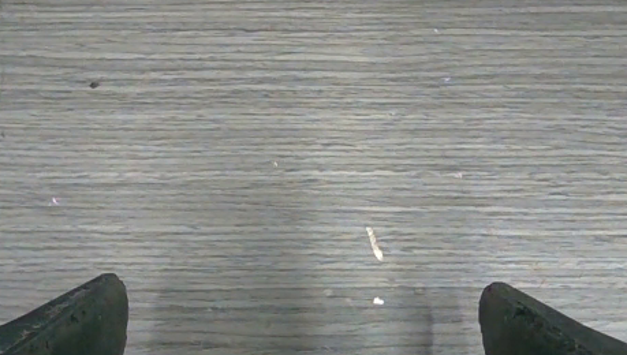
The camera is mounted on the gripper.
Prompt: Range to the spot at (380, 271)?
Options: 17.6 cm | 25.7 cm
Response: 17.6 cm

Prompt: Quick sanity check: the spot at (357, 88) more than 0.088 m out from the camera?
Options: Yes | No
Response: Yes

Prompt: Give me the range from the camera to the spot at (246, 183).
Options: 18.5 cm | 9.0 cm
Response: 18.5 cm

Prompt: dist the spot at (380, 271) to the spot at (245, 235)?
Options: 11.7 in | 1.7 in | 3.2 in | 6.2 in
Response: 1.7 in

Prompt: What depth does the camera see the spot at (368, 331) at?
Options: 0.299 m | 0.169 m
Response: 0.169 m

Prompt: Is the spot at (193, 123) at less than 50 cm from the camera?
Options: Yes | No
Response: Yes

